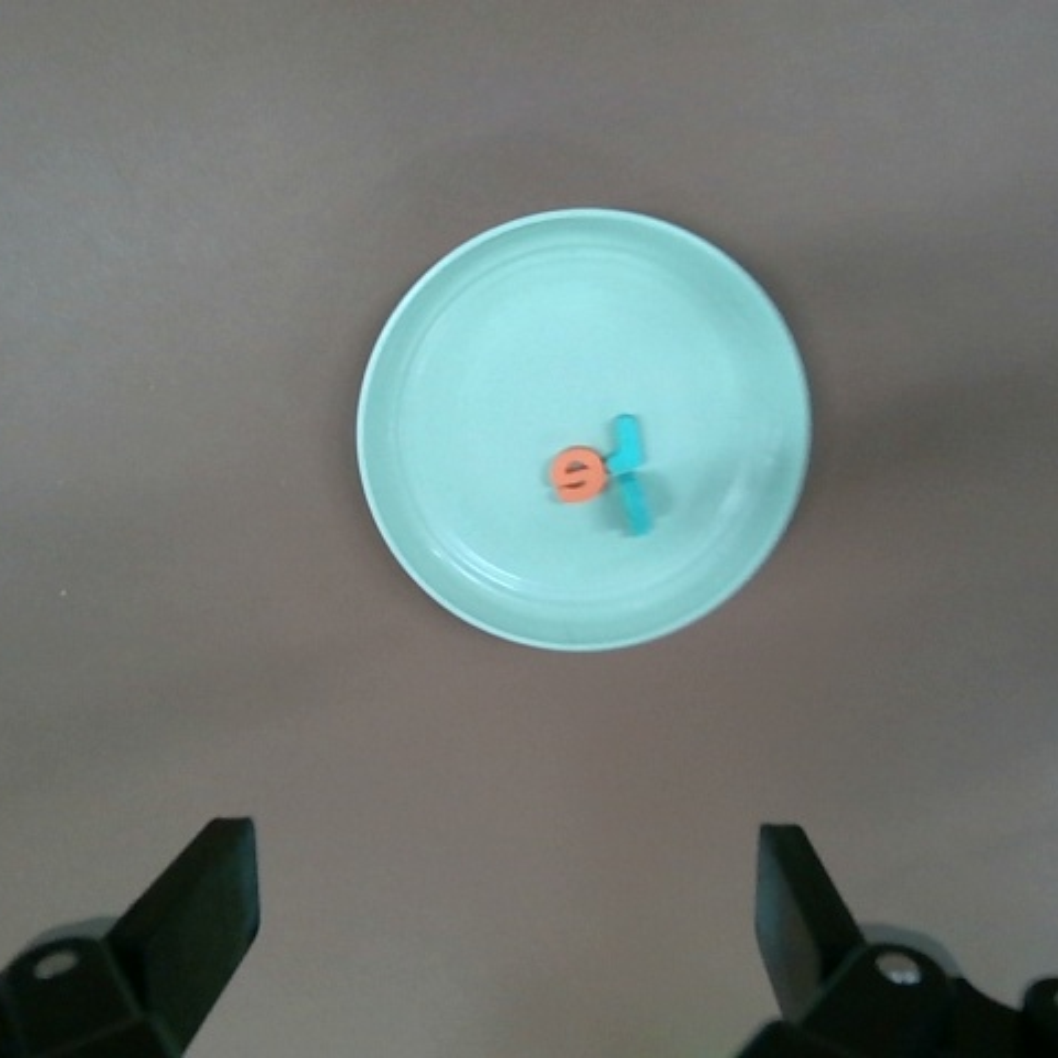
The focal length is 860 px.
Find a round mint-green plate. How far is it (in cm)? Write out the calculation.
Location: (569, 320)
Edge pixels: (358, 429), (810, 429)
Size in the image = 810 - 358 = 452 px
True size ≈ 19.6 cm
Distance from the camera = focal length × true size / size in the image = 860 × 19.6 / 452 = 37.3 cm
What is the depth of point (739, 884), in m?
0.50
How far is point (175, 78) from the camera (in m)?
0.34
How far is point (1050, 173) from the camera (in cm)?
36.5
